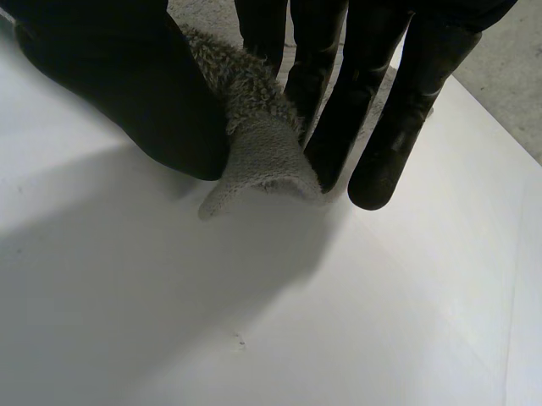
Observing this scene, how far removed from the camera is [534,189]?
44.5 cm

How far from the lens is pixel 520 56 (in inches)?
21.15

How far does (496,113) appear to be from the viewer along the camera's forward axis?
0.582 metres

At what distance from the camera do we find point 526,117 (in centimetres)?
56.2

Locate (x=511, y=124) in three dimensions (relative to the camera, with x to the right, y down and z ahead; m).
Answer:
(0.425, -0.132, 0.577)

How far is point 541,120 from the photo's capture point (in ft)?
1.813

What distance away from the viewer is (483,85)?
0.579 m

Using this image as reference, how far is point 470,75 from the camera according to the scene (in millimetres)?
585

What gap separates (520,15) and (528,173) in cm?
25.7

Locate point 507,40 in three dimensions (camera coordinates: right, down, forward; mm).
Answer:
(391, -262, 539)

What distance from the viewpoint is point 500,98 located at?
572 mm
